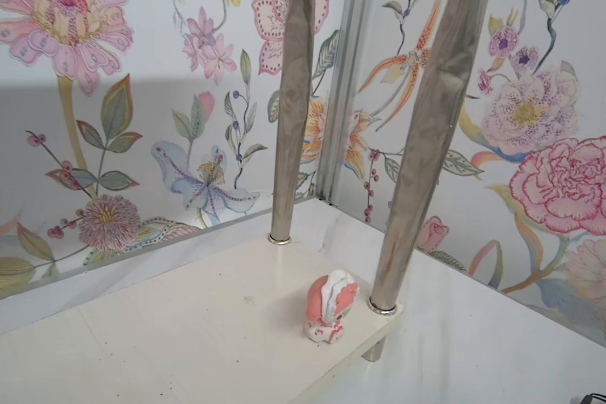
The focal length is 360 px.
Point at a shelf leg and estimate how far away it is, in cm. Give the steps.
Pixel: (451, 58)
Opposite edges: (406, 137), (447, 150)
Span in pixels = sqrt((447 - 406)^2 + (150 - 137)^2) = 43 px
True span ≈ 3.3 cm
Depth = focal length * true span / span in pixels = 360 * 3.3 / 43 = 27.6 cm
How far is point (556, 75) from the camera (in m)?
0.50
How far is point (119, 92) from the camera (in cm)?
49.2
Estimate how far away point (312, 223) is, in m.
0.67
